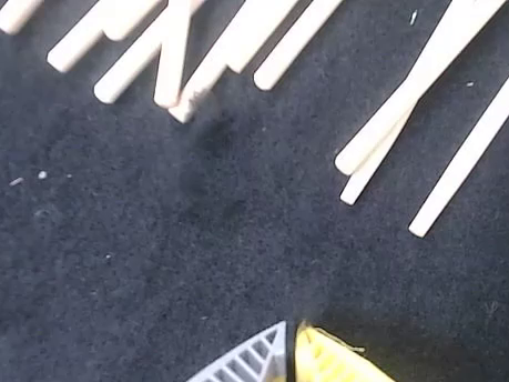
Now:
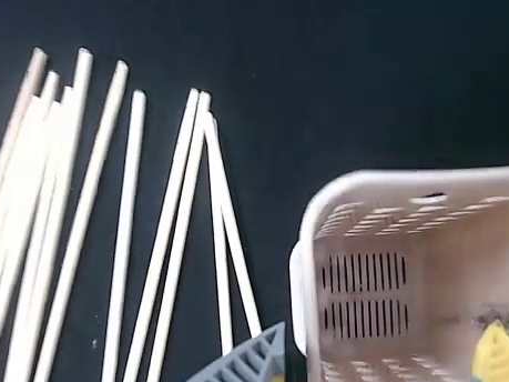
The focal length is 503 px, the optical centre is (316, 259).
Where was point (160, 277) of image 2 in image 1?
out of view
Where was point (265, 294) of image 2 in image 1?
out of view
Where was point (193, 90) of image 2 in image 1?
out of view
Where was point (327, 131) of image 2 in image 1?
out of view
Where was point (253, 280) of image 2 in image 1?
out of view
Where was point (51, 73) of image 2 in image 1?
out of view
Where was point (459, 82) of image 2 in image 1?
out of view
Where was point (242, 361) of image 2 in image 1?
on the gripper
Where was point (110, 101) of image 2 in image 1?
out of view
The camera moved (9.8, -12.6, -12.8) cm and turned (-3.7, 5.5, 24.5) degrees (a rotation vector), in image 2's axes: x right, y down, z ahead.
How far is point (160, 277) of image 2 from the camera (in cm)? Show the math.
Same point in image 1: out of view, so can't triangulate
Estimated depth ~ 27.4 cm
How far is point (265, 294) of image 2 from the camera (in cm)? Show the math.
Same point in image 1: out of view, so can't triangulate
Estimated depth ~ 27.9 cm
